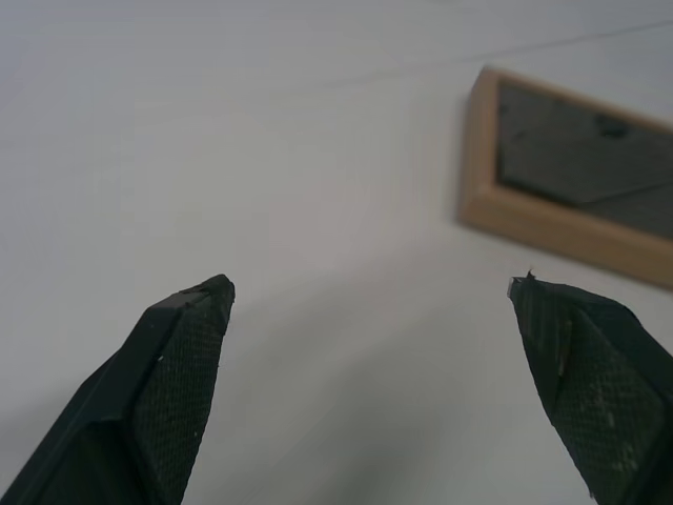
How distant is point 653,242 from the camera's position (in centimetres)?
18.7

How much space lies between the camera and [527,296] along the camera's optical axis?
92mm

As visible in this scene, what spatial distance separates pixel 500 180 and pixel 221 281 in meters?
0.144

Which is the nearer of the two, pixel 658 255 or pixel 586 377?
pixel 586 377

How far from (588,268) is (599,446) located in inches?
6.43

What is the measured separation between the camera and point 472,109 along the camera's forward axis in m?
0.243

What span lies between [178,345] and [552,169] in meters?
0.195

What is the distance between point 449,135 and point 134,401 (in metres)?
0.228

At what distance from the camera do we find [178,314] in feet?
0.242

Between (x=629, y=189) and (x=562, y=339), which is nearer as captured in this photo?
(x=562, y=339)

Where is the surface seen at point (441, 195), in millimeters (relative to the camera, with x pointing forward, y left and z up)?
(216, -55, 31)

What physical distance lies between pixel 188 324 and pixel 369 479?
66mm

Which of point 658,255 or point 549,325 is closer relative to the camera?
point 549,325

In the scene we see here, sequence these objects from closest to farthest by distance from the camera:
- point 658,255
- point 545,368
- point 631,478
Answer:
point 631,478 < point 545,368 < point 658,255

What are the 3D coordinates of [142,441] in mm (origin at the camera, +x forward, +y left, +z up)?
(58, 28, -27)

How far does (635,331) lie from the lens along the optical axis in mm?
67

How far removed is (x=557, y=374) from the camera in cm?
7.9

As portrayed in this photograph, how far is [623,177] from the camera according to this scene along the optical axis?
0.209m

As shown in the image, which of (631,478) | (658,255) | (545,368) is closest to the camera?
(631,478)

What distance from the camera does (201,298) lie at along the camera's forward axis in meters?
0.087

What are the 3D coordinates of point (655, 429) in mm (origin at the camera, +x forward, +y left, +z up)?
(58, -45, -25)

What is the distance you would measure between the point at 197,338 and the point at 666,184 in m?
0.243

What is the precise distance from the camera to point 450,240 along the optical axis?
19.9cm
